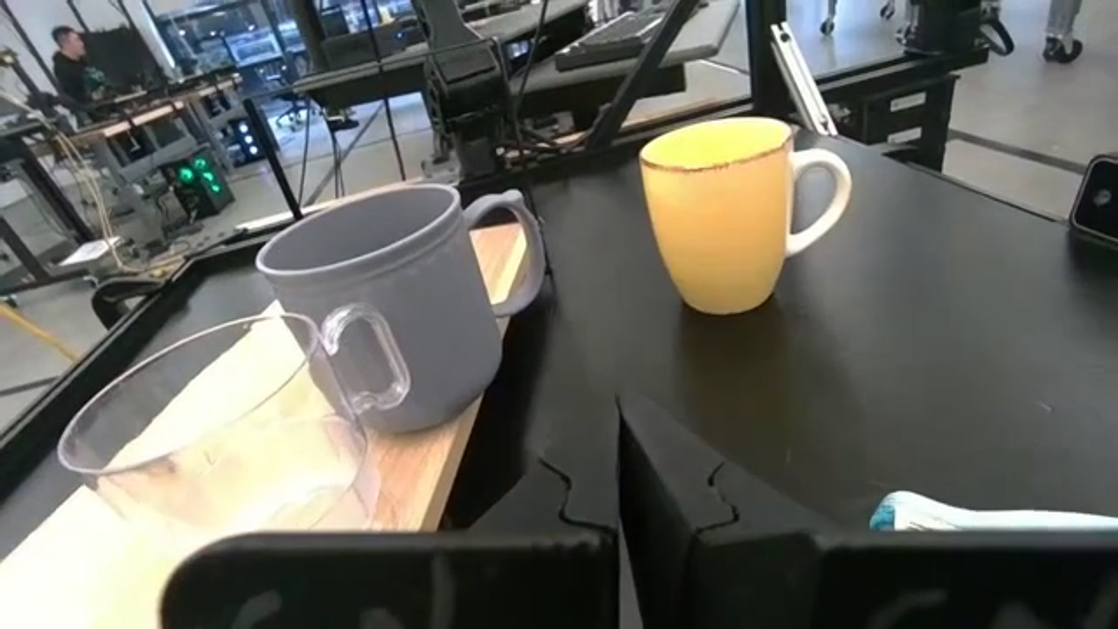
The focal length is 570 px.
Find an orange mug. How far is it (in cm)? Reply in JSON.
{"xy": [725, 208], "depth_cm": 31.5}
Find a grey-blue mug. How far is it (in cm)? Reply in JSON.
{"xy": [393, 299], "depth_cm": 21.5}
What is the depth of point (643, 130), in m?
0.74
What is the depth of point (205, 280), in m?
0.66
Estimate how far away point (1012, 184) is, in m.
2.25
